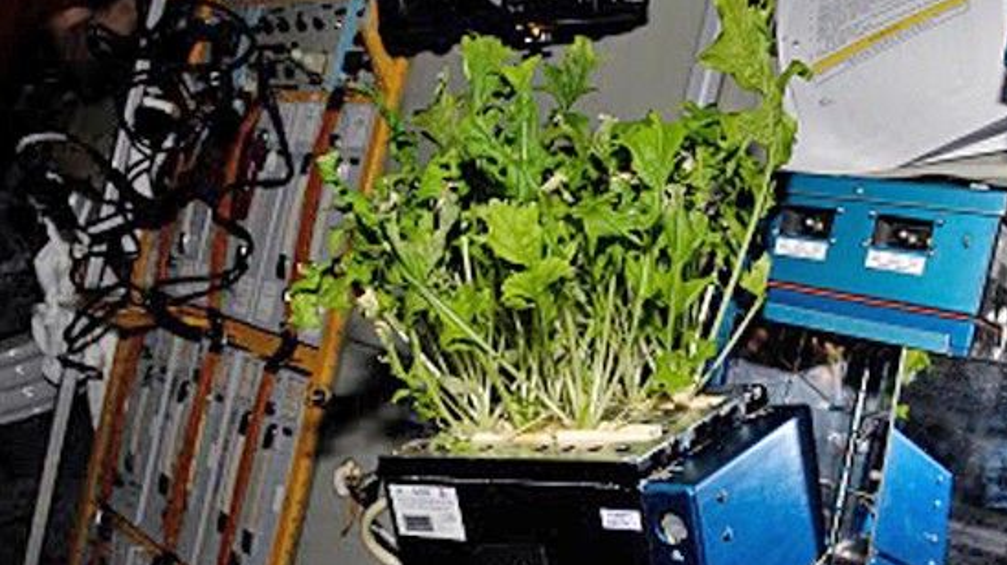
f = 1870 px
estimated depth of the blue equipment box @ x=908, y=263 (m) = 1.3
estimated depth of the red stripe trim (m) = 1.3
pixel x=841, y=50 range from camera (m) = 1.4
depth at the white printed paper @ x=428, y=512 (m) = 1.2
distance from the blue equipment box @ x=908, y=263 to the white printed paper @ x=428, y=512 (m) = 0.4
